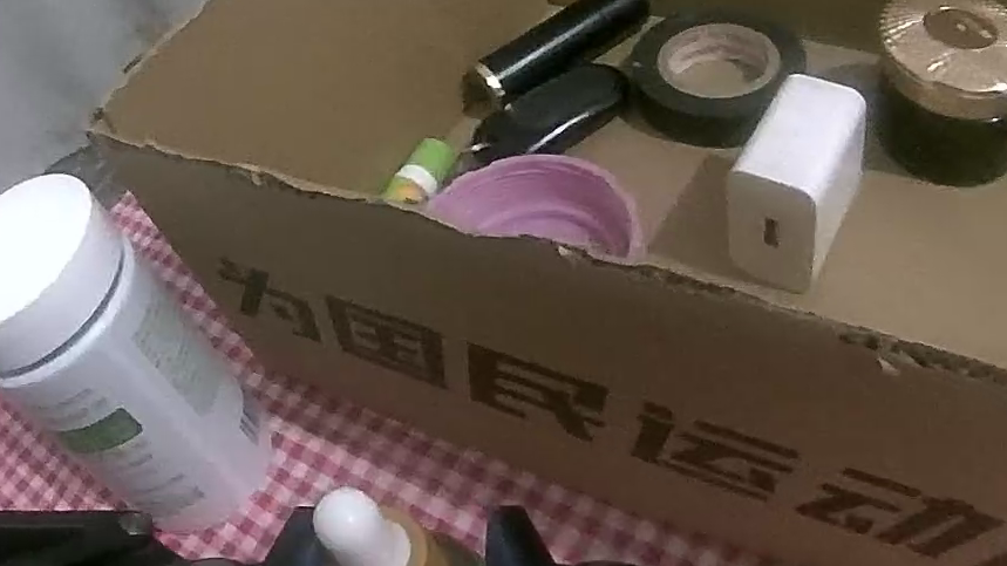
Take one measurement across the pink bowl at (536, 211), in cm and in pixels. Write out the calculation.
True size ≈ 6.1 cm
Opposite edges: (450, 182), (635, 215)
Size in pixels = √((635 - 450)² + (215 - 182)²) = 188 px
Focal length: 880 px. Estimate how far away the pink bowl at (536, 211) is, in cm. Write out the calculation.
Distance from the camera = focal length · true size / size in pixels = 880 · 6.1 / 188 = 28.6 cm
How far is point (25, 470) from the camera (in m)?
0.30
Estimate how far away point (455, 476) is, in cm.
24.5
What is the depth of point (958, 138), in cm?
23.3
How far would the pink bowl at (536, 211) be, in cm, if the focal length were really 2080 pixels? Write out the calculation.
Distance from the camera = focal length · true size / size in pixels = 2080 · 6.1 / 188 = 67.5 cm
